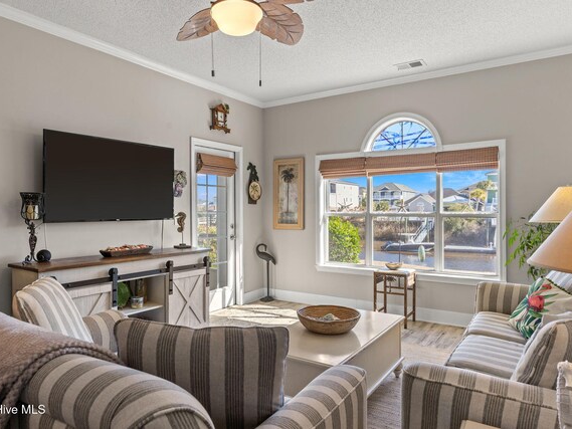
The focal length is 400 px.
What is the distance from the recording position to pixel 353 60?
13.4 feet

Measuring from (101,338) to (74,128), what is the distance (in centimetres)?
217

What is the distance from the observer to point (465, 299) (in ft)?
14.1

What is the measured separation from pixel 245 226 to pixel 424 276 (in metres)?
2.35

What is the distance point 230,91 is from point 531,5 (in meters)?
3.26

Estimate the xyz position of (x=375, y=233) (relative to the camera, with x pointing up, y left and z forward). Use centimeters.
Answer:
(-24, -111, 496)

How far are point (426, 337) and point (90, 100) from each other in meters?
3.91

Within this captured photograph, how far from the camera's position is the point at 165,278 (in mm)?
3705

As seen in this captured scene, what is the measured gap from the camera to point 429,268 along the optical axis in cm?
459

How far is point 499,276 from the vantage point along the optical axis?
13.7 ft

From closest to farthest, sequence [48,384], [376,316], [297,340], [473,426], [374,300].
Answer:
[48,384] → [473,426] → [297,340] → [376,316] → [374,300]

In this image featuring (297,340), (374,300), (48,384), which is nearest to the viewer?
(48,384)

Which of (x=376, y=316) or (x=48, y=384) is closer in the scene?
(x=48, y=384)

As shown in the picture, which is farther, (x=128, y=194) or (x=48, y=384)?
(x=128, y=194)

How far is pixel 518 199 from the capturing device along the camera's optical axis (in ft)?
13.4

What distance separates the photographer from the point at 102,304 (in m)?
3.16

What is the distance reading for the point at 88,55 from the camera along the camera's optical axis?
356 cm

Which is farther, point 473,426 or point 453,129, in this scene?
point 453,129

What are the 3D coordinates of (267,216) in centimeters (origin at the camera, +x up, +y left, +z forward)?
(-3, 26, 569)

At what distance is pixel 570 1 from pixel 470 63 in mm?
1241

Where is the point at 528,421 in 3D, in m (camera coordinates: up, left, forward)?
(-0.66, -0.77, 1.29)

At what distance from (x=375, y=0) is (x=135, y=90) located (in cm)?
244

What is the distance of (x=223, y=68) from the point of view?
428cm
